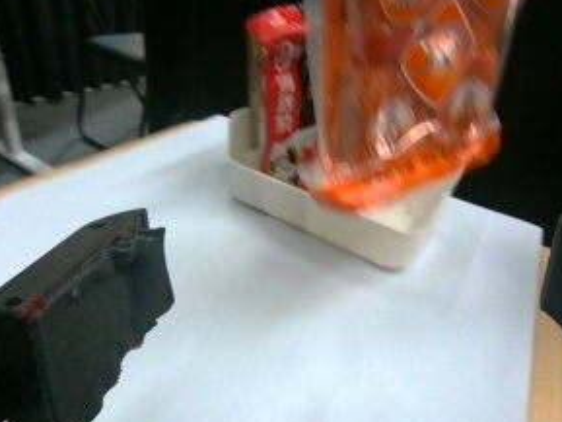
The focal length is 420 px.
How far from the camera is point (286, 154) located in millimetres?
442

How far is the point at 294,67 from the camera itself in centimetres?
40.1

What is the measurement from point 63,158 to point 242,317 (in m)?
1.77

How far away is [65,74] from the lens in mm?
2381

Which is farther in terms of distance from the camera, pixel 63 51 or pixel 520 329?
pixel 63 51

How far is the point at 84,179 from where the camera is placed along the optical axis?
479 mm

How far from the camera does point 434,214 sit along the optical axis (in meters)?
0.40

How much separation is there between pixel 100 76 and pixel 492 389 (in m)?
2.76

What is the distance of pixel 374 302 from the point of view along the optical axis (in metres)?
0.36

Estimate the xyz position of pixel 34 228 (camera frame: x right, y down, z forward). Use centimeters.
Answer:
(-22.4, 1.6, 39.8)

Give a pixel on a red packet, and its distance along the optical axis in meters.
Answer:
(279, 90), 0.406 meters

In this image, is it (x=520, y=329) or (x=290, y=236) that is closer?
(x=520, y=329)

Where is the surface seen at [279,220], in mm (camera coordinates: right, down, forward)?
(-1, 11, 457)

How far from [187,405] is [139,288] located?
214 millimetres

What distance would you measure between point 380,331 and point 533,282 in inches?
7.77

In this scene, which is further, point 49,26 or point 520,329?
point 49,26

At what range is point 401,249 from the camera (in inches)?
15.09

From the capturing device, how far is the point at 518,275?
42.4 centimetres
